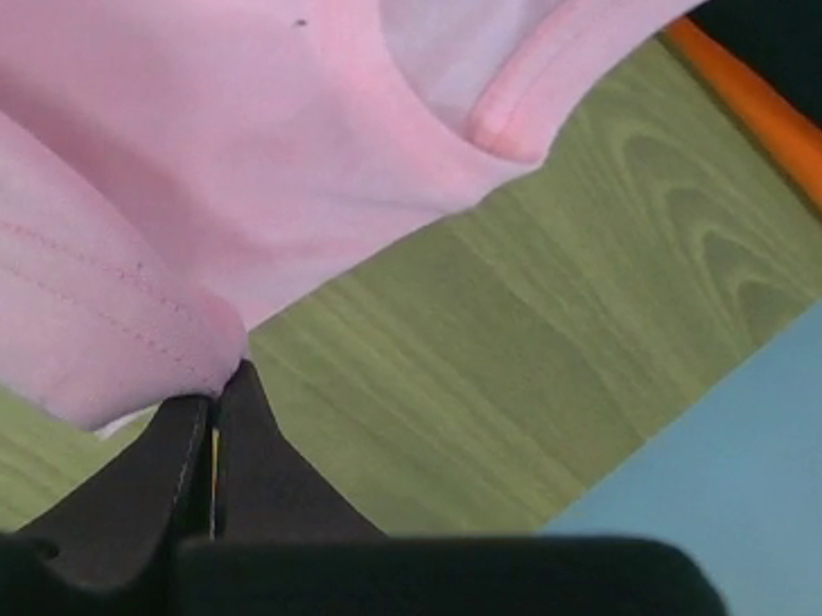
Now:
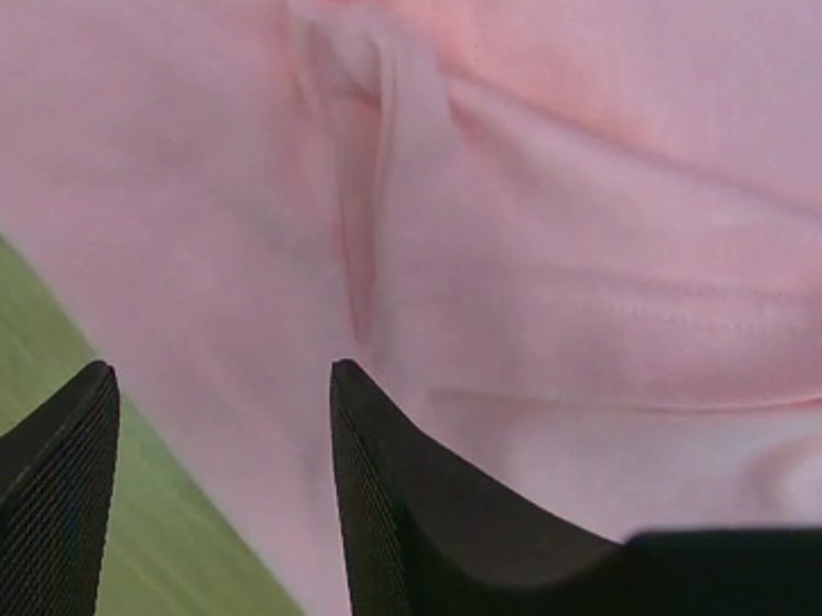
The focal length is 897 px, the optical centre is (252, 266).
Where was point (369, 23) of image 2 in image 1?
out of view
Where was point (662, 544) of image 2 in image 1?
on the gripper
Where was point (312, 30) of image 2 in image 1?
out of view
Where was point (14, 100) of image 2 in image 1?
out of view
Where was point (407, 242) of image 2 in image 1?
out of view
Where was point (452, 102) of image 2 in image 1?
out of view
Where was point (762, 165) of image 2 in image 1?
out of view
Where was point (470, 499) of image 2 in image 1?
on the gripper
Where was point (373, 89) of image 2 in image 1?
out of view
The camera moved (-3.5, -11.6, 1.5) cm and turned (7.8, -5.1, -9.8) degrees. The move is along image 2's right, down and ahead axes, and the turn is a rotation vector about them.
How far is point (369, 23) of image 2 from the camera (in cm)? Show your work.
Match in image 1: out of view, so can't triangulate
Depth by eye ≈ 17.1 cm
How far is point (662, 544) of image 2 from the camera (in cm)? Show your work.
Match in image 1: it moves with the camera, so can't triangulate
Depth by eye ≈ 3.4 cm
